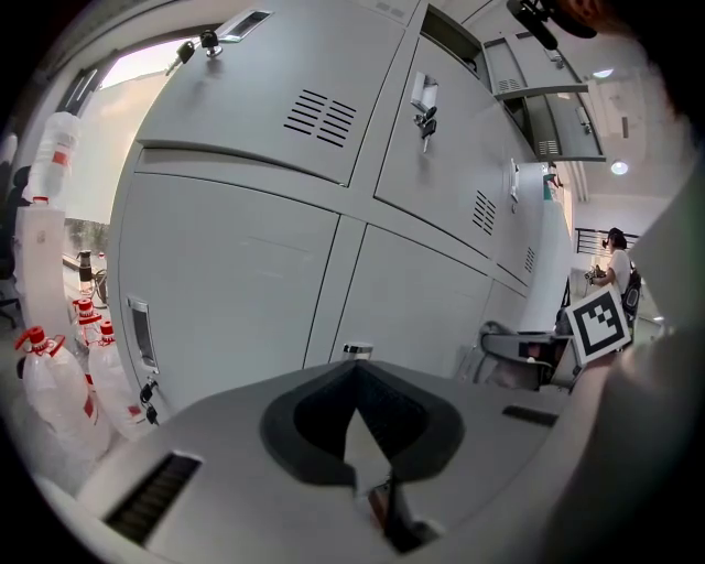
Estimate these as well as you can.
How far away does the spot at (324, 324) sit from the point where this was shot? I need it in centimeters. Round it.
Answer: roughly 19 centimeters
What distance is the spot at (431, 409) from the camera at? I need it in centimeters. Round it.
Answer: roughly 5 centimeters
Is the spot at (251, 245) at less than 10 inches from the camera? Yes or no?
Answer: yes
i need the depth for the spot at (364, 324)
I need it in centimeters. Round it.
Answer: roughly 20 centimeters
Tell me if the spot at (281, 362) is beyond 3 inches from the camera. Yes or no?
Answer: yes
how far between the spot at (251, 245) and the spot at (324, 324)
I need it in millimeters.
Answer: roughly 115 millimeters
